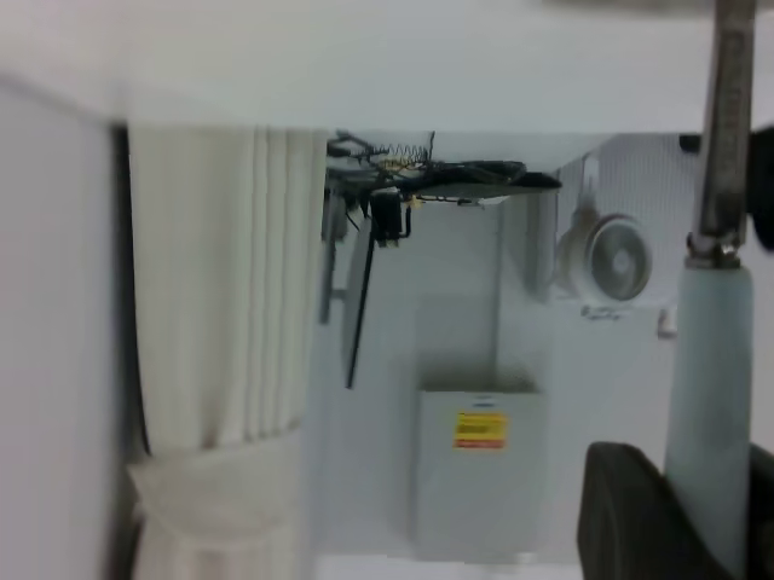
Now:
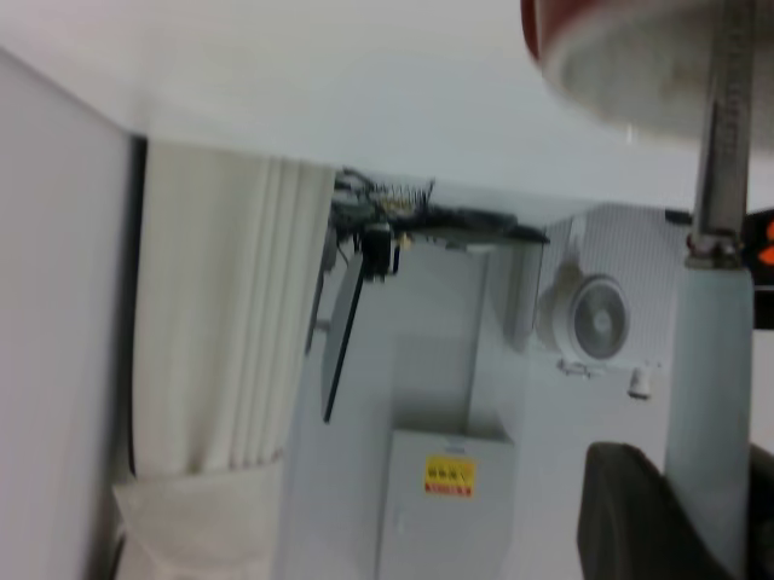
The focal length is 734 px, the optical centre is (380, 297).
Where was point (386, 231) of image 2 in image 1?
[394, 194]
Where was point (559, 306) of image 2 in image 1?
[575, 252]
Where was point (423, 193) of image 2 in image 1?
[425, 150]
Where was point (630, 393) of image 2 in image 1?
[658, 332]
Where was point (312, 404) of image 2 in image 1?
[338, 371]
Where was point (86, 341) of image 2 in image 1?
[85, 327]
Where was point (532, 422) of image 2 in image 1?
[560, 371]
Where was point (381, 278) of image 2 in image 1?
[395, 242]
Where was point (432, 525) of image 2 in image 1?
[468, 480]
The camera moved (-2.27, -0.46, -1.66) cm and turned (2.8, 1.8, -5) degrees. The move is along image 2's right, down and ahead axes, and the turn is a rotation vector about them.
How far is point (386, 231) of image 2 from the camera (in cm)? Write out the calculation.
In image 1: (394, 194)
Lens distortion: small
With the camera's turn undone = (394, 194) rotated by (-2.8, -1.8, 5) degrees = (378, 231)
Shift in x = 378 − 386 = -8 px, too small to triangulate
Depth by eye ≈ 242.6 cm
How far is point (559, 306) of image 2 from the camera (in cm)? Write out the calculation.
In image 1: (575, 252)
Lens distortion: small
With the camera's turn undone = (575, 252) rotated by (-2.8, -1.8, 5) degrees = (552, 304)
Shift in x = 552 − 559 = -7 px, too small to triangulate
Depth by eye ≈ 236.2 cm
